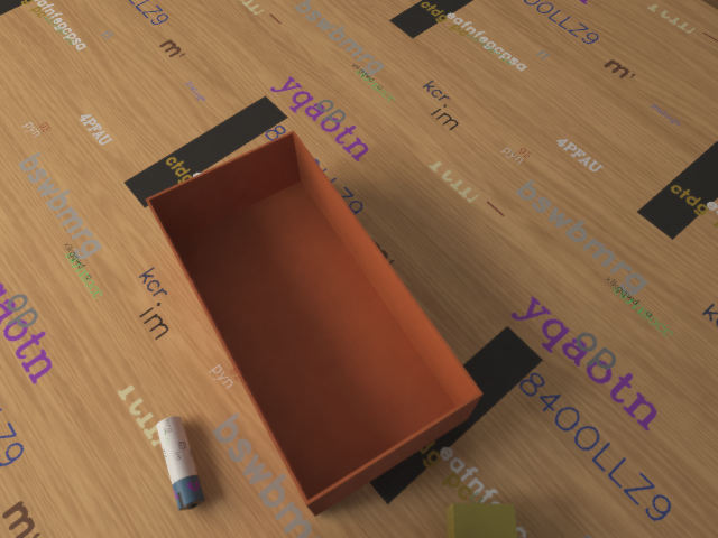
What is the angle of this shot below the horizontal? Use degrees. 62 deg
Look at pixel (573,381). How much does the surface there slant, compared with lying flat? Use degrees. 0 deg
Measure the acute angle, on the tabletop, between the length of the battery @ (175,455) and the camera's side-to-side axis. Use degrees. 67 deg
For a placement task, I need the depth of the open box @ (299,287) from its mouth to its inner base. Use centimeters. 5.2cm
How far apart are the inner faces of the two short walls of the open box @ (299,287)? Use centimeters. 20.2cm
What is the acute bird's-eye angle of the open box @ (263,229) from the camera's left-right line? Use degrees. 59 deg
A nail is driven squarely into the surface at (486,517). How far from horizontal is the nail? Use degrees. 90 deg
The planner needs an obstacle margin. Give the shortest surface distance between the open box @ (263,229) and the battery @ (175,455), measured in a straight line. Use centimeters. 4.1cm
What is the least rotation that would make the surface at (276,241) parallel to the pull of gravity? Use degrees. 90 deg
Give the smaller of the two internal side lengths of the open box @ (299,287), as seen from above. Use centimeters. 10.0cm
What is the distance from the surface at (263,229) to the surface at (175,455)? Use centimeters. 16.0cm
